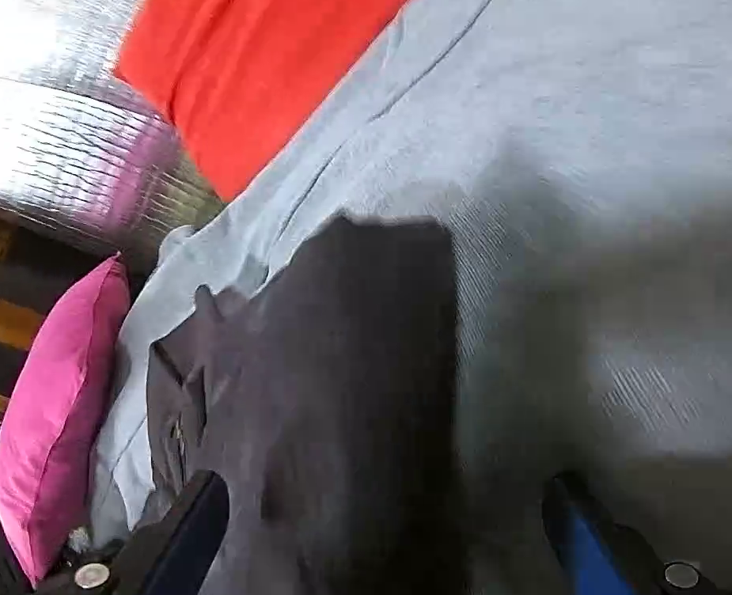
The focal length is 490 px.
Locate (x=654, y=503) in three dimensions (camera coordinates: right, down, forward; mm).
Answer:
(67, 46, 91)

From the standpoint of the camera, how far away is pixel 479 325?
0.529ft

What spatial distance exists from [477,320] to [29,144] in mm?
847

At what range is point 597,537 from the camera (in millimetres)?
80

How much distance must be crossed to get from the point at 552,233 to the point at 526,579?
106 mm

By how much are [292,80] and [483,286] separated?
0.38 m

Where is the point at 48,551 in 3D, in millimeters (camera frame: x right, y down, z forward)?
(-438, 333, 489)

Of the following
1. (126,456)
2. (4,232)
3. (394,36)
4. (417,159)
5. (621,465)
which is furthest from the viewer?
(4,232)

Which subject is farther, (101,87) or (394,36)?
(101,87)

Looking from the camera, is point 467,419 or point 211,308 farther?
point 211,308

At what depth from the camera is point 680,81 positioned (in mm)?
123

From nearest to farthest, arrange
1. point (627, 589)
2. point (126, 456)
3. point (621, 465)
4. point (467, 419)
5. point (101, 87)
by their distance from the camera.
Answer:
point (627, 589) < point (621, 465) < point (467, 419) < point (126, 456) < point (101, 87)

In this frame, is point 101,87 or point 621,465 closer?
point 621,465

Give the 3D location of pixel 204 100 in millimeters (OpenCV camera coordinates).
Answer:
(-193, -238, 528)

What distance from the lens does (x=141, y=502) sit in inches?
18.75

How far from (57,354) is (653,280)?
0.58 metres

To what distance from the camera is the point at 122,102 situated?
660 mm

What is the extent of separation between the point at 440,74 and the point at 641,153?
0.515 feet

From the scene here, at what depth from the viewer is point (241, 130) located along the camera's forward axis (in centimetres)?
50.8

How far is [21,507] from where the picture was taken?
0.45m

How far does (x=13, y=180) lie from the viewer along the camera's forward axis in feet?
2.32

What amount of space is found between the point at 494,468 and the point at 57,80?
2.635ft

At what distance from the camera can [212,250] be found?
1.518 ft
